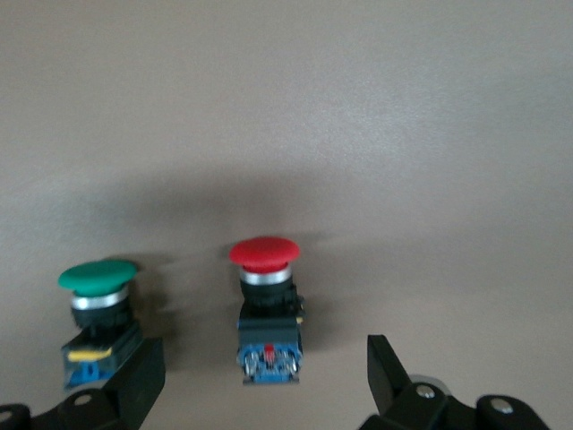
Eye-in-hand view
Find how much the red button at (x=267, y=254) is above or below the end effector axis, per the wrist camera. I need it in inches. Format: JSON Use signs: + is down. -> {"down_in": -1.4}
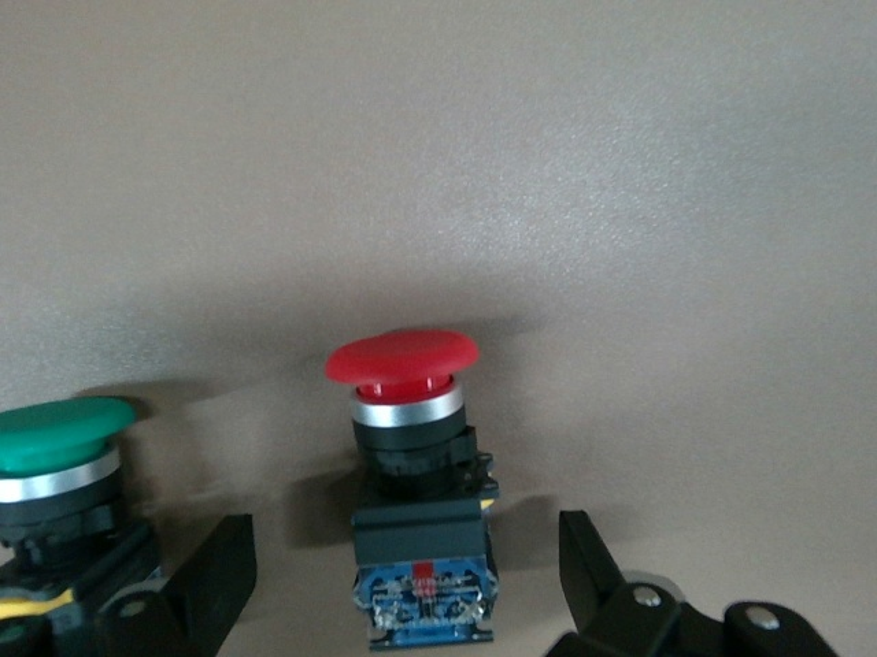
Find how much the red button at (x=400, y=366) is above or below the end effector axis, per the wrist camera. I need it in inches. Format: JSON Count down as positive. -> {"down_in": -2.1}
